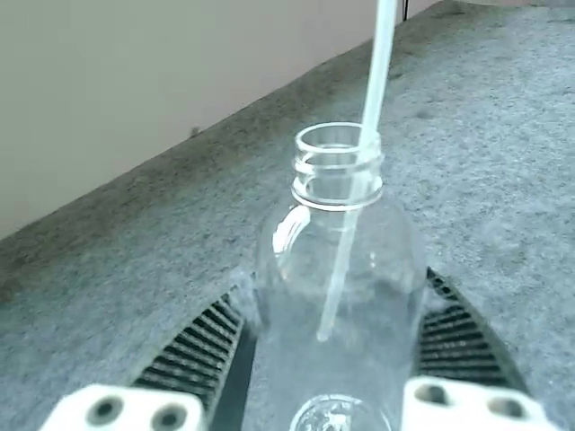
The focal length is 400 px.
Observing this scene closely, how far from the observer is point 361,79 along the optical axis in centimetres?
50.2

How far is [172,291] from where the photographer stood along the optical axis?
29.7cm

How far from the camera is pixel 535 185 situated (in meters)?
0.290

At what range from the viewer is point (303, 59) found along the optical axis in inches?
21.73

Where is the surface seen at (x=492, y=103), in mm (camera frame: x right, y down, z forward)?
(197, -106, 390)

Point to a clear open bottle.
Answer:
(338,270)

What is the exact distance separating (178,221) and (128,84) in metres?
0.174

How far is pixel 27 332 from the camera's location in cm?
30.1

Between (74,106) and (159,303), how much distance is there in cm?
24.2

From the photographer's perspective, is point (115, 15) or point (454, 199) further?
point (115, 15)

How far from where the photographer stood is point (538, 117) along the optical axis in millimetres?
355

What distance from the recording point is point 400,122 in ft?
1.322

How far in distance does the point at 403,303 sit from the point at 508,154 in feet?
0.906

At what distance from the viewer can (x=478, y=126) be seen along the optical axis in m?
0.366

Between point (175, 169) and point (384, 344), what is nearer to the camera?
point (384, 344)

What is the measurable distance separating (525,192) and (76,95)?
41.0 cm

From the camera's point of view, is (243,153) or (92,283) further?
(243,153)

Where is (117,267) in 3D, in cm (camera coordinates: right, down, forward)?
(-13.9, 4.3, 33.5)
